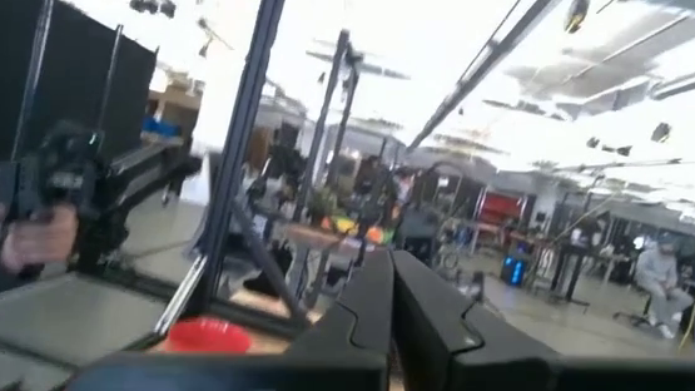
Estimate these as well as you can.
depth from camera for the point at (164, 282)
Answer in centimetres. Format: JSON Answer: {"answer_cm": 88.6}
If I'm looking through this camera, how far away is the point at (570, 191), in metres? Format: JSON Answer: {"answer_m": 4.846}
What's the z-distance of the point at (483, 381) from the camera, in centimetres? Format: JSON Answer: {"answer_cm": 4.9}
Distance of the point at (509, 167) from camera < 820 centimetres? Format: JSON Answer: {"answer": true}
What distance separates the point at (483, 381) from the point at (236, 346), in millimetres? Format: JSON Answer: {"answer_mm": 713}
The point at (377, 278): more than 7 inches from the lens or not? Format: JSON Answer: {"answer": false}
